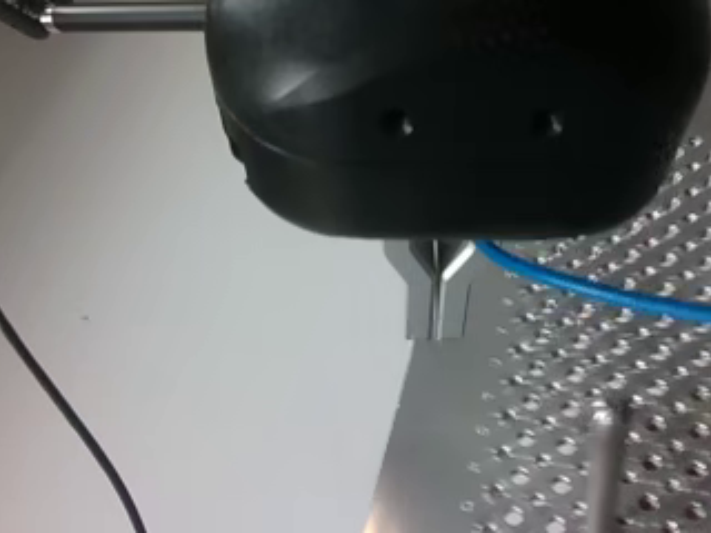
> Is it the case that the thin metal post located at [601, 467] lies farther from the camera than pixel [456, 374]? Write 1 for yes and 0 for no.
0
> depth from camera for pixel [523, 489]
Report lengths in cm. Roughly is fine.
33 centimeters
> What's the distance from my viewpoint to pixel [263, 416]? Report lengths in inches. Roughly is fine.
16 inches
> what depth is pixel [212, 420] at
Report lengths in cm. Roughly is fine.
41 centimeters
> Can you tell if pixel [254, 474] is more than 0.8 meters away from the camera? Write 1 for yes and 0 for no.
0
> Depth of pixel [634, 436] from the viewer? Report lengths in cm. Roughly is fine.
33 centimeters
